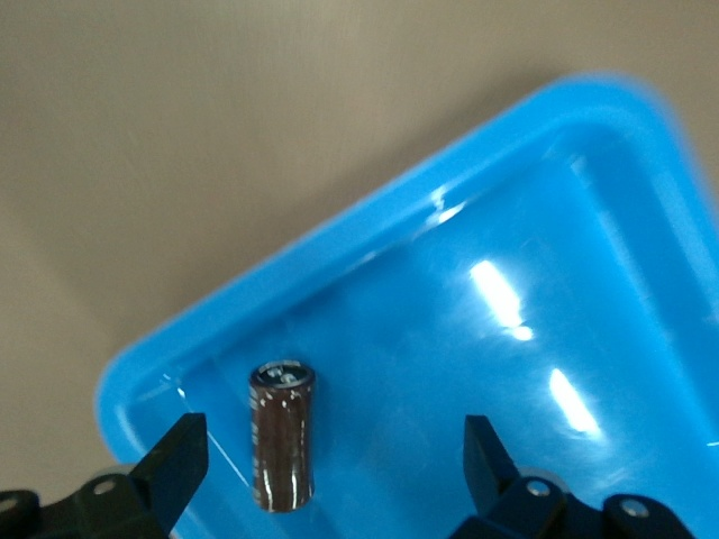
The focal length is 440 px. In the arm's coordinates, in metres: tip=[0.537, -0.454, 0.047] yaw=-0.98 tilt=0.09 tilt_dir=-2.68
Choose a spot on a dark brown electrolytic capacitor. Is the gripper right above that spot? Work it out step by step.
Dark brown electrolytic capacitor: at (281, 437)
Spot straight below the gripper: (342, 386)
Gap right in the image ~ -0.025 m
Gap up in the image ~ -0.010 m
Image right, in the arm's axes = (cos(yaw), sin(yaw)) = (cos(-0.98), sin(-0.98)) = (0.557, -0.830)
Image up, in the arm's axes = (-sin(yaw), cos(yaw)) = (0.830, 0.557)
Move = gap right * image right + gap up * image up = -0.025 * (0.557, -0.830) + (-0.010) * (0.830, 0.557) = (-0.022, 0.015) m
New position = tip + move = (0.537, -0.454) + (-0.022, 0.015) = (0.515, -0.439) m
Distance to move = sqrt((-0.022)**2 + 0.015**2) = 0.027 m
Lined up (within 0.02 m)? 0.027 >= 0.02, so no
